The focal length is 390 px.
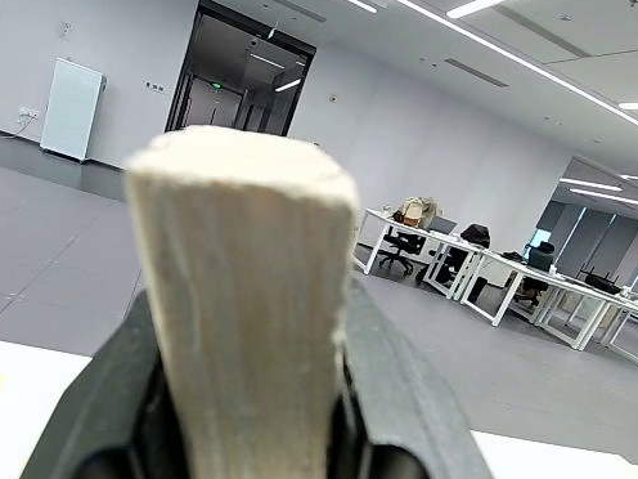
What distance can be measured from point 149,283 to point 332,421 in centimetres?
3.5

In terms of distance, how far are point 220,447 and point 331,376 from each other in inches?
0.90

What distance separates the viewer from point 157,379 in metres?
0.058

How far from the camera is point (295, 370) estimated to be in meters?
0.057

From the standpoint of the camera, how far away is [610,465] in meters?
0.727

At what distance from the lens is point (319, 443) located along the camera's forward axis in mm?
62

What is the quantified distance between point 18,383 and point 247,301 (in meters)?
0.438

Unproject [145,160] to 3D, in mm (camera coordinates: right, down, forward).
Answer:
(-22, -10, 49)

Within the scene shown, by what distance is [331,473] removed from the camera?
0.064 metres

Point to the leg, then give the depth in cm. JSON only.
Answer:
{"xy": [245, 327], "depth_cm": 5.5}

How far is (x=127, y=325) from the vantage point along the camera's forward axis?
2.53 inches

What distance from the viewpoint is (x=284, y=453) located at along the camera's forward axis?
0.205 feet

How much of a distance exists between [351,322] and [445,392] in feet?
0.058

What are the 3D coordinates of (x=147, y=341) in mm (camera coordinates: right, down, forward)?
(-29, 17, 62)

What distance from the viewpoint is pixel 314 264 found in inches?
2.10
